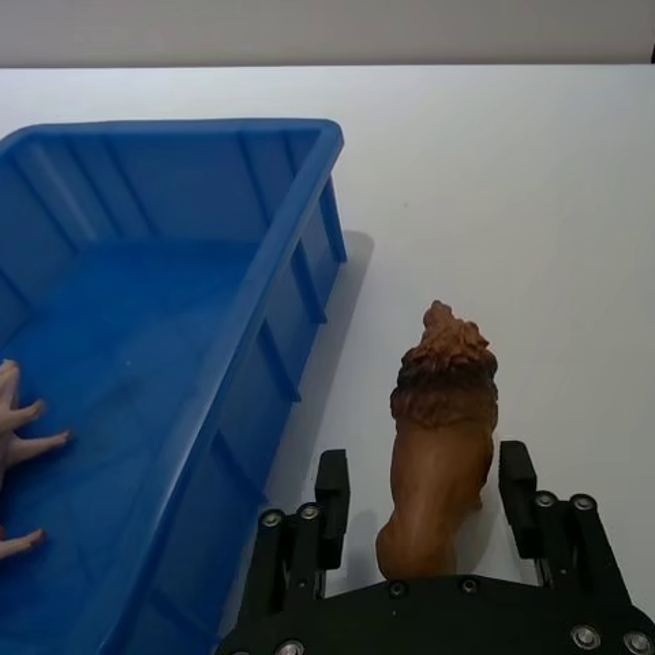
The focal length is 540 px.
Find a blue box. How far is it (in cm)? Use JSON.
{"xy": [268, 370], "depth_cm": 20.4}
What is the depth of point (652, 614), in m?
0.171
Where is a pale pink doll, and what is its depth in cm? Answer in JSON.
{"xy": [2, 437], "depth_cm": 20.6}
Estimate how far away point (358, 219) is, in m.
0.329
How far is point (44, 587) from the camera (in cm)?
18.8
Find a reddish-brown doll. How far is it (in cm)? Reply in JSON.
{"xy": [441, 437], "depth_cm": 15.7}
